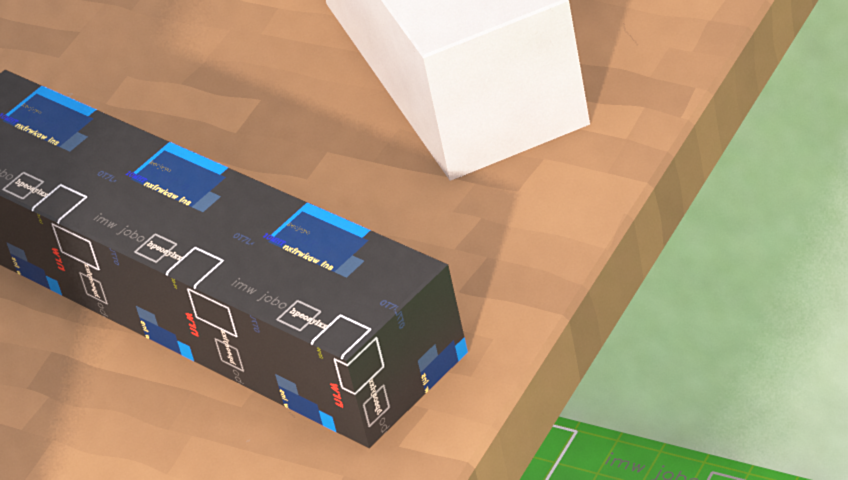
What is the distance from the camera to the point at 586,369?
893 millimetres

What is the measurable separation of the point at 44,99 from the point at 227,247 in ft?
0.349

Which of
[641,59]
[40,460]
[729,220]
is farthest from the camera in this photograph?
[729,220]

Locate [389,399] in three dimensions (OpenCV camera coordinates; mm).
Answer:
(-10, 47, 844)

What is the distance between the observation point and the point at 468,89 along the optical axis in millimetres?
909

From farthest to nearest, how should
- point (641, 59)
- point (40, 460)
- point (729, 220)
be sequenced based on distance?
1. point (729, 220)
2. point (641, 59)
3. point (40, 460)

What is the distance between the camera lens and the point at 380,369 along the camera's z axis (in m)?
0.835

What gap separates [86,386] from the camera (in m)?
0.886

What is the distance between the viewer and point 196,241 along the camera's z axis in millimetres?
869

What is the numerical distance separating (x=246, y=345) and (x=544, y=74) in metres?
0.139

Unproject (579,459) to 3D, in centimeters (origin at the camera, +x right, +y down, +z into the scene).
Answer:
(11.5, 16.2, 212.7)

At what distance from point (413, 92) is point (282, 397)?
12.3cm

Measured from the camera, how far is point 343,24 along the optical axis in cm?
99.6

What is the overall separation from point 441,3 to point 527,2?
28mm

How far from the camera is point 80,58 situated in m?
1.013

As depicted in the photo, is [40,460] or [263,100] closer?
[40,460]

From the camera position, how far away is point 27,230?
90.6cm

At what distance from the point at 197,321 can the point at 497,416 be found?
0.315 feet

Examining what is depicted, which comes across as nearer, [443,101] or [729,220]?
[443,101]

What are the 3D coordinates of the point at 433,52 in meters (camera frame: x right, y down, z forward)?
(0.003, -0.058, 0.895)

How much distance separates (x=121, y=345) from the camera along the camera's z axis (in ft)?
2.944

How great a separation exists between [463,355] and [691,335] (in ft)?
3.863
